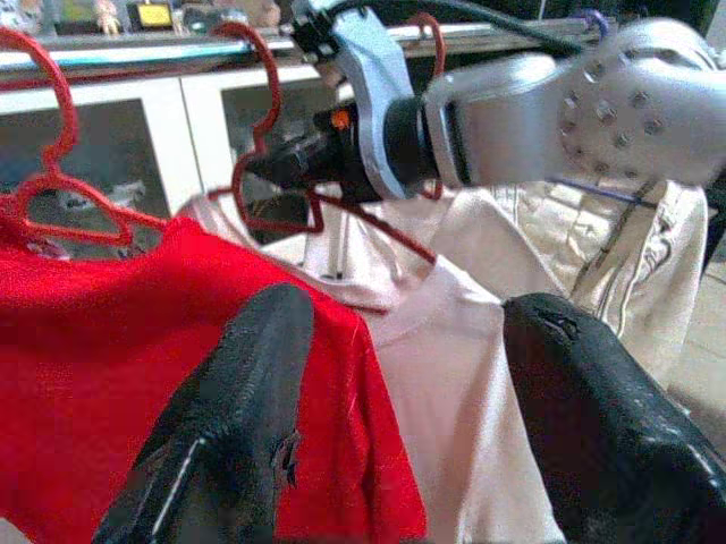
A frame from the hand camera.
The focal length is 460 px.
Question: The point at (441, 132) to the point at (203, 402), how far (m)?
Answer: 0.181 meters

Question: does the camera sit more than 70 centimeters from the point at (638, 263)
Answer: no

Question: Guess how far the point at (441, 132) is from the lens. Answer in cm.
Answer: 21.3 centimeters

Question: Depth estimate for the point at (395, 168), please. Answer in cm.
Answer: 23.2 centimeters

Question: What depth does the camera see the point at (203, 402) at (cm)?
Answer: 6.3 centimeters

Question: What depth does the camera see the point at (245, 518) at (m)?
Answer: 0.067 meters

